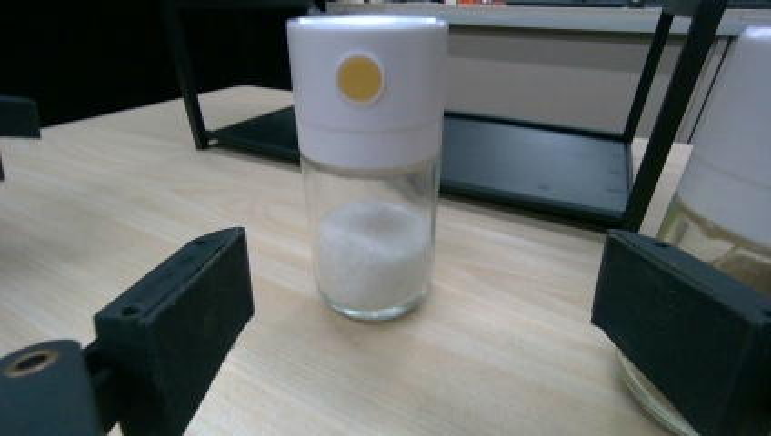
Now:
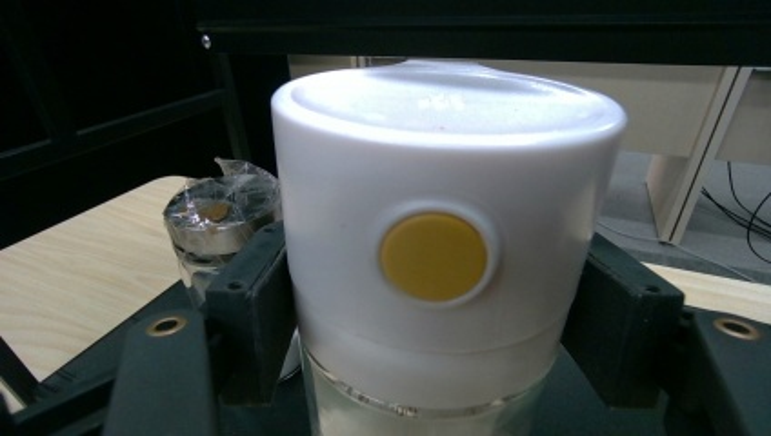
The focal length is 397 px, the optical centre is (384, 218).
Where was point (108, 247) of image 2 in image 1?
[214, 108]
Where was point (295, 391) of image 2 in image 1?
hidden
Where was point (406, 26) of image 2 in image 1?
out of view
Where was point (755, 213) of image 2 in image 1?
hidden
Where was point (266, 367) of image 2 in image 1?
on the gripper
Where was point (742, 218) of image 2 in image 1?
hidden
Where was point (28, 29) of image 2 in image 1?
out of view
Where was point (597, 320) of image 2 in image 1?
on the gripper
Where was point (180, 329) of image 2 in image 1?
on the gripper
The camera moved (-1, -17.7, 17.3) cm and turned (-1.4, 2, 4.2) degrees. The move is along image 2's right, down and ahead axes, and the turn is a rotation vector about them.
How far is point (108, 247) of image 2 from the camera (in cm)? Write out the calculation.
Match in image 1: (214, 108)
Lens distortion: small
Corrected for the turn = (214, 108) rotated by (1.4, -2, -4.2) degrees = (188, 109)
Parallax in y = 109 - 247 = -138 px
Pixels from centre = 109 - 218 = -109 px
Depth = (focal length · move down - pixels from centre · move ahead) / parallax = (397 · (-17.7) - (-109) · 17.3) / (-138) = (-7026.9 - (-1885.7)) / (-138) = -5141.2 / (-138) = 37.3 cm
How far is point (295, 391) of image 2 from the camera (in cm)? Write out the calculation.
Match in image 1: hidden, so can't triangulate
Depth ≈ 22.0 cm
